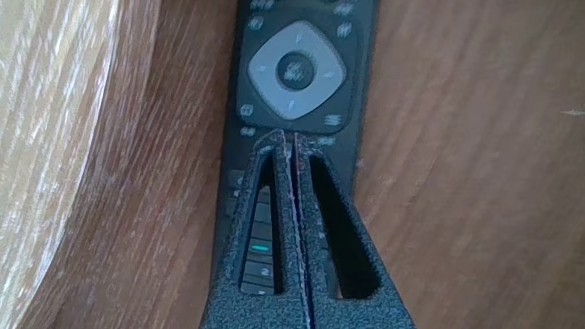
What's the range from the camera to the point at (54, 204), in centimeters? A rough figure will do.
11
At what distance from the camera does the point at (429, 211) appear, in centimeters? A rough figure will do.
19
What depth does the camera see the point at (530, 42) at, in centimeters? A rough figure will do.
18
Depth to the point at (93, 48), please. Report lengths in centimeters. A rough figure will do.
10
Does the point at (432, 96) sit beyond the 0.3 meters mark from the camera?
No.
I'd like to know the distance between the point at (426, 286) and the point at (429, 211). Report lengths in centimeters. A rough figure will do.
3
